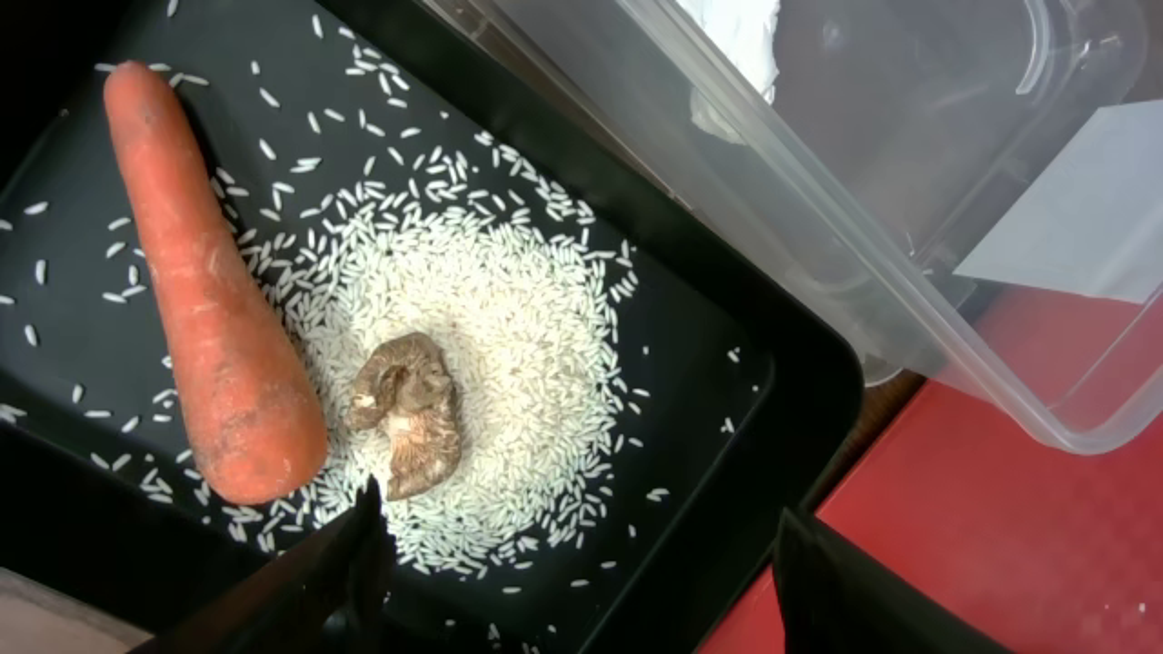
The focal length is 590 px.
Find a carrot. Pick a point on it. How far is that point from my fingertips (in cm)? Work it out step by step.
Where the fingertips would meet: pixel (575, 537), depth ≈ 9.5 cm
Carrot: pixel (251, 415), depth ≈ 16.1 cm
Forward = object depth − fingertip depth = 16.1 − 9.5 = 6.6 cm
Right of the fingertips ≈ -9.0 cm
Down from the fingertips ≈ -1.0 cm
Distance = √(forward² + right² + down²) = √(6.6² + (-9.0)² + (-1.0)²) = 11.2 cm
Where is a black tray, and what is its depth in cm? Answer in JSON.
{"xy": [656, 609], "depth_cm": 21.8}
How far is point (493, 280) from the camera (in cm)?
20.3
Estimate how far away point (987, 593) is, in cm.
27.2
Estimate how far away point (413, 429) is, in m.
0.189
